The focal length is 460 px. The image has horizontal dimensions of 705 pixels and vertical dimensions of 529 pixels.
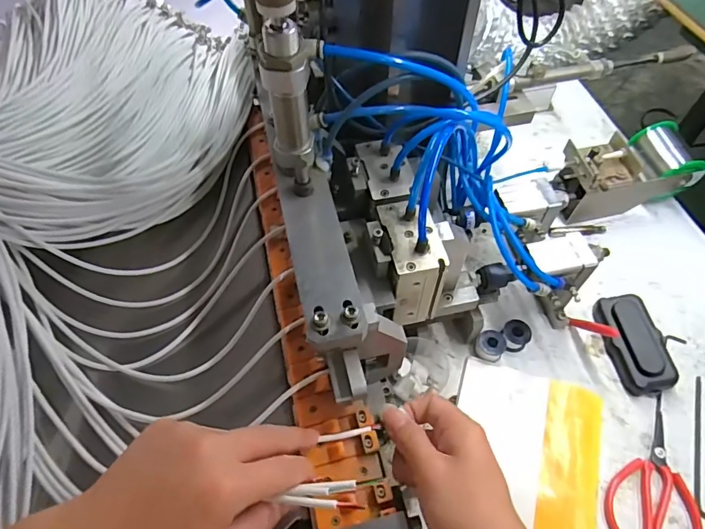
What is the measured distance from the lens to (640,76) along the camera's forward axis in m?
1.74

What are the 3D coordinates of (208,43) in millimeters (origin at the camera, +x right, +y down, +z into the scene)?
(-190, -294, 606)

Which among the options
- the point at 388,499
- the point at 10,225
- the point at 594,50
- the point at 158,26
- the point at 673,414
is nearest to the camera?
the point at 388,499

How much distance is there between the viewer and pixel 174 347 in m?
0.40

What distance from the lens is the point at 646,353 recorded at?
0.47 m

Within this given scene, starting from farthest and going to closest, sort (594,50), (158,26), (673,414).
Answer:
(594,50) → (158,26) → (673,414)

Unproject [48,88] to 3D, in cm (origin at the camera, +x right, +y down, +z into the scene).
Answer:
(-32.2, -18.6, 48.5)

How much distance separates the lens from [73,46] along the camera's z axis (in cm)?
53.9

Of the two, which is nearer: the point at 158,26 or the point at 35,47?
the point at 35,47

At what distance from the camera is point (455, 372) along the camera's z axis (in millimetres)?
494

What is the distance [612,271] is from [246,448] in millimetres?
492

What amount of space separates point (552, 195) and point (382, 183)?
0.21 m

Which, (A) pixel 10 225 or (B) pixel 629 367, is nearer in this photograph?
(A) pixel 10 225

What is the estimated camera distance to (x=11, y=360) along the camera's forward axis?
1.091 ft

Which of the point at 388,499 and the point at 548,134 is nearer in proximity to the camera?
the point at 388,499

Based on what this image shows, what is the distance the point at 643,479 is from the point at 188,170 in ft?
1.77

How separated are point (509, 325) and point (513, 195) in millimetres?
142

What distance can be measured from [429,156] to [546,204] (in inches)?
7.76

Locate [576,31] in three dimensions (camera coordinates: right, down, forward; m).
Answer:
(0.383, -0.399, 0.783)

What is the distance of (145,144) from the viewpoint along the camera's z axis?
512mm

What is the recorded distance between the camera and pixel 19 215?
0.36 m

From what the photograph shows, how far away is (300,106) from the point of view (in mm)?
327
